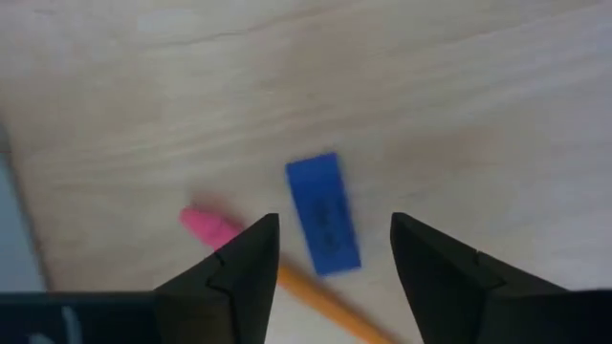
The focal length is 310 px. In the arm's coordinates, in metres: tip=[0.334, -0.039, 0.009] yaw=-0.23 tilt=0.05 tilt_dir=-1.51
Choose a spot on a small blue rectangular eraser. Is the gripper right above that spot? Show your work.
Small blue rectangular eraser: pixel (325, 214)
Spot straight below the gripper: (333, 208)
Error right in the image ≈ -0.003 m
Error up in the image ≈ -0.003 m
Image right, in the arm's axes = (cos(yaw), sin(yaw)) = (cos(-0.23), sin(-0.23)) = (0.974, -0.228)
Image up, in the arm's axes = (-sin(yaw), cos(yaw)) = (0.228, 0.974)
Move = error right × image right + error up × image up = -0.003 × (0.974, -0.228) + (-0.003) × (0.228, 0.974) = (-0.004, -0.002) m
Goal = tip + move = (0.334, -0.039) + (-0.004, -0.002) = (0.330, -0.041) m
Distance to move = √((-0.004)² + (-0.002)²) = 0.004 m
Lined up (within 0.02 m)? 0.004 < 0.02, so yes
